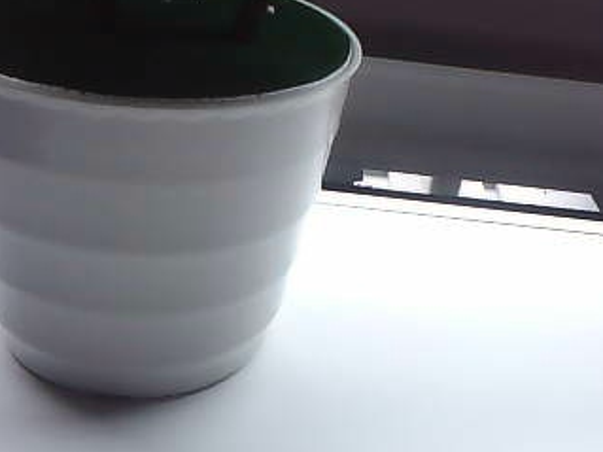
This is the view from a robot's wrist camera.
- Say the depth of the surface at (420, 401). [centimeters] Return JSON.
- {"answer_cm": 35.9}
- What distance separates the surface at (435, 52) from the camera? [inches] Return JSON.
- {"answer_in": 23.9}
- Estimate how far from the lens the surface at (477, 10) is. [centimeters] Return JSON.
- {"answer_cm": 59.1}
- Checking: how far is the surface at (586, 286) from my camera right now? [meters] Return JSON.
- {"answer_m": 0.454}
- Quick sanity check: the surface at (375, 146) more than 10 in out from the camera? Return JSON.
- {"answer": true}
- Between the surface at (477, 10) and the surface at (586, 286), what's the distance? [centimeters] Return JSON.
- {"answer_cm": 22.9}
